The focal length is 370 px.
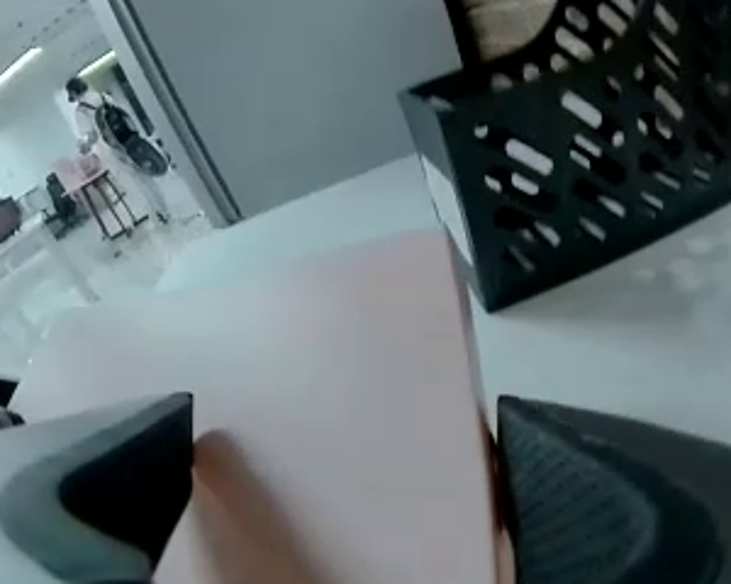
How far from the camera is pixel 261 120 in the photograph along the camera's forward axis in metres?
0.562

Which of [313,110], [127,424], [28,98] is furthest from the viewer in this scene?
[28,98]

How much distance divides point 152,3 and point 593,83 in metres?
0.630

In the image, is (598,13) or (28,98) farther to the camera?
(28,98)

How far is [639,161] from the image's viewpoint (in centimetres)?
17.3

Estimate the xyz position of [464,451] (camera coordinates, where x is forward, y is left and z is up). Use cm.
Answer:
(8.3, -2.3, -3.7)

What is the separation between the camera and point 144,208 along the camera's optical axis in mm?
3615

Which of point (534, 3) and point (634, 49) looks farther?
point (534, 3)

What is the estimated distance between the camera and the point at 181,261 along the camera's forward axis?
1.534 feet

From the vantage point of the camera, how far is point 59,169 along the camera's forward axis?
309.6 centimetres

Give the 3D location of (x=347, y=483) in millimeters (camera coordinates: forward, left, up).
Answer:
(86, 4, -46)

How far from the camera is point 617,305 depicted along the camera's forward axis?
0.194m

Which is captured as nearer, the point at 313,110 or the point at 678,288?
the point at 678,288

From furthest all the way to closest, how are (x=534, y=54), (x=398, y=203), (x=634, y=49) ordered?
(x=398, y=203), (x=534, y=54), (x=634, y=49)

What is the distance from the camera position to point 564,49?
0.197m

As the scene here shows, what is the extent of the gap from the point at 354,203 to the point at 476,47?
0.470m

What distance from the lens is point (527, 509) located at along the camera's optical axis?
0.245ft

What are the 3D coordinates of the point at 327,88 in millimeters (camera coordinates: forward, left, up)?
(547, 61, 337)

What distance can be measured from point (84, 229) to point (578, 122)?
5309mm

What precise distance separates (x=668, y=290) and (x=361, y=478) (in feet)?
0.676

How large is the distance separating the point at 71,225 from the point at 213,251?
5029mm

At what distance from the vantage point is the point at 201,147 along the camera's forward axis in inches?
22.52
